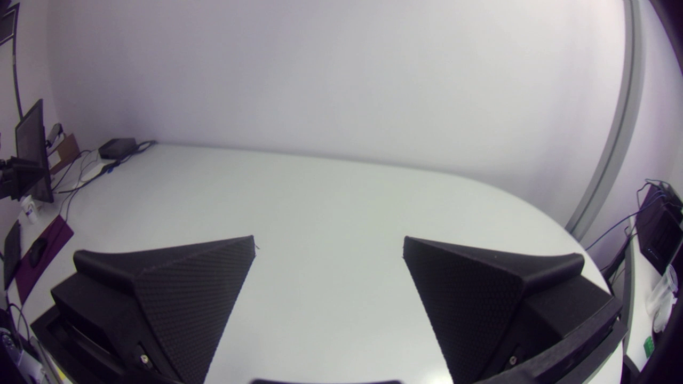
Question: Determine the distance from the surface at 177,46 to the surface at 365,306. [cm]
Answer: 91.2 cm.

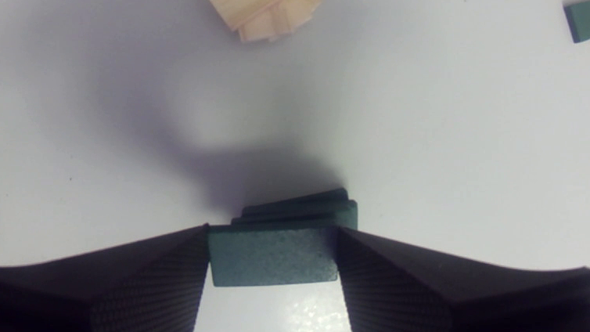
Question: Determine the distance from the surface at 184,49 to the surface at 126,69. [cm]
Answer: 2.6 cm.

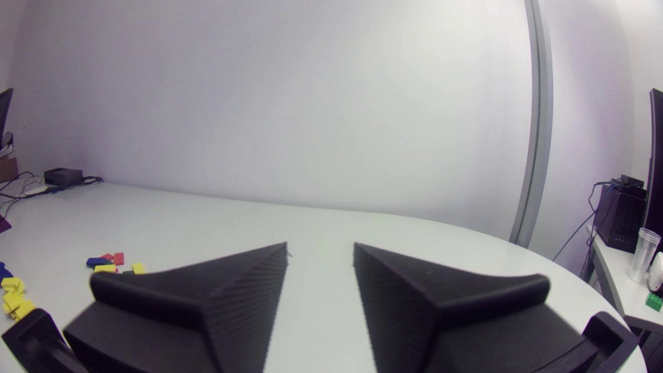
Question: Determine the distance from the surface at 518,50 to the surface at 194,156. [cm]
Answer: 121.2 cm.

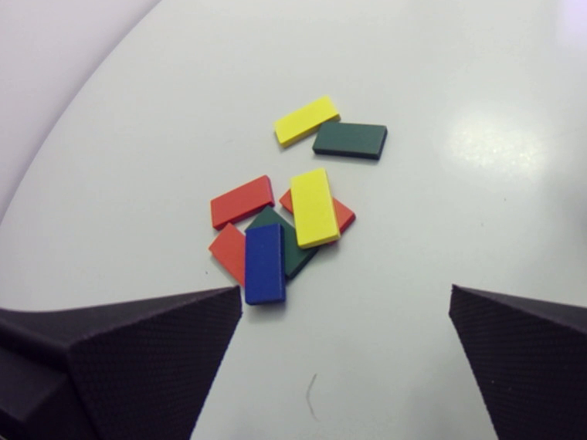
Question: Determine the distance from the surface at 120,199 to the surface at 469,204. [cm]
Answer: 26.7 cm.

